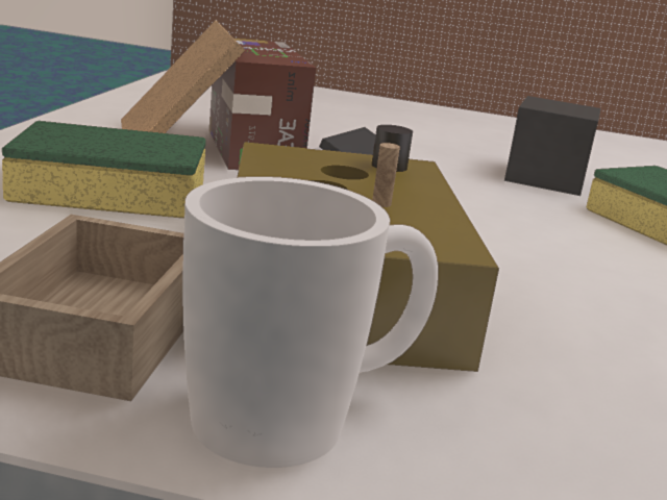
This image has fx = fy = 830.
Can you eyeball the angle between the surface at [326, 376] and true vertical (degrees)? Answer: 5°.
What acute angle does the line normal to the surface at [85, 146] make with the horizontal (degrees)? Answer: 90°.
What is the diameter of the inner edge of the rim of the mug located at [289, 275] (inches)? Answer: 2.4 inches.
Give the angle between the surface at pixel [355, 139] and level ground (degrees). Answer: 21°.
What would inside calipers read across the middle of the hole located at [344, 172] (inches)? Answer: 1.1 inches.
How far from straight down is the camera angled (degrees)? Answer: 69°.
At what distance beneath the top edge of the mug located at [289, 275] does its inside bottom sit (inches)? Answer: 3.3 inches.
